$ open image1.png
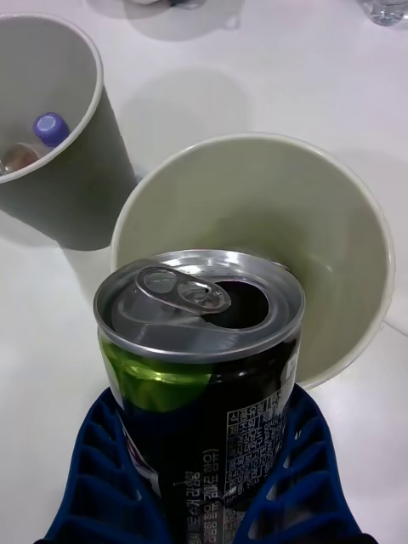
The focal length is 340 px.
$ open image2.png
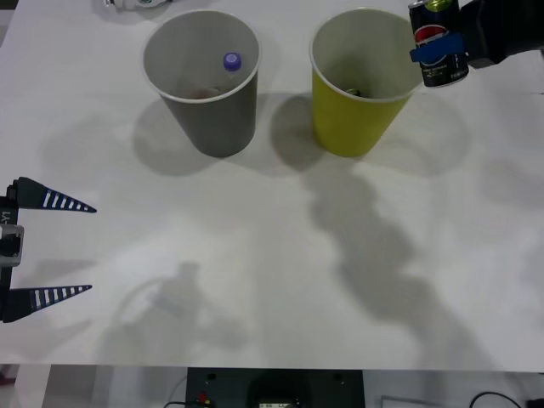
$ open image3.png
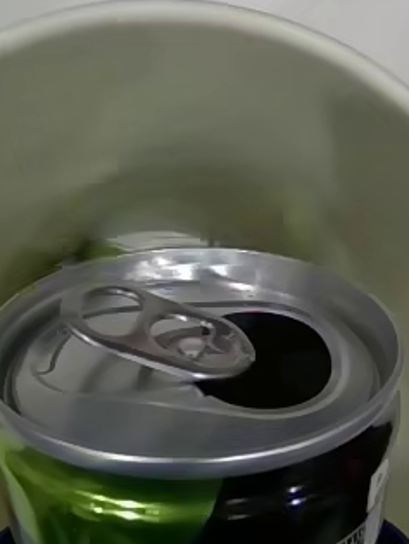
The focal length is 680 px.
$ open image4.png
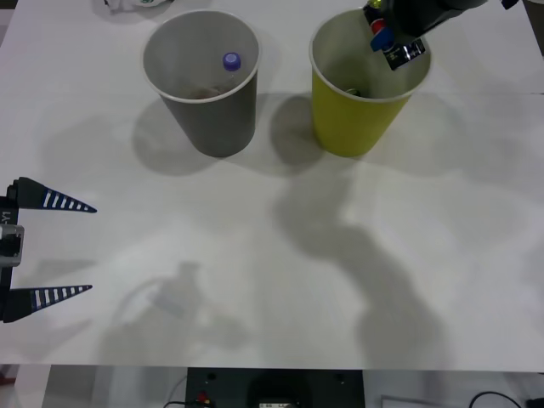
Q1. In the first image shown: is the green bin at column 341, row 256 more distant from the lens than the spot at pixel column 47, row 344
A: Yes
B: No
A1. B

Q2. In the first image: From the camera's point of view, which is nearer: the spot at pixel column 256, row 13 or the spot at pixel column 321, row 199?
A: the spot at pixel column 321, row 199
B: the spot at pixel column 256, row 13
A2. A

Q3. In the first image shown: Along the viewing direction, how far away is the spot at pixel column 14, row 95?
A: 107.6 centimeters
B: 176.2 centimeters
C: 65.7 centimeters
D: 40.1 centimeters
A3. D

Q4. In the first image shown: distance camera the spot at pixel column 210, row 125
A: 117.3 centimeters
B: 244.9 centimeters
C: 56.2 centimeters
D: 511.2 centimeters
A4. C

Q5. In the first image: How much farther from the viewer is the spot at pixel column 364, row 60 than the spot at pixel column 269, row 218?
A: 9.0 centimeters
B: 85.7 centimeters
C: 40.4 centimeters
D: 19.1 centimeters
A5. D

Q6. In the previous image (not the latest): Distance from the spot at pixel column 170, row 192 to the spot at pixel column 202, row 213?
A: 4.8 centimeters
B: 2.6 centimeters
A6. B

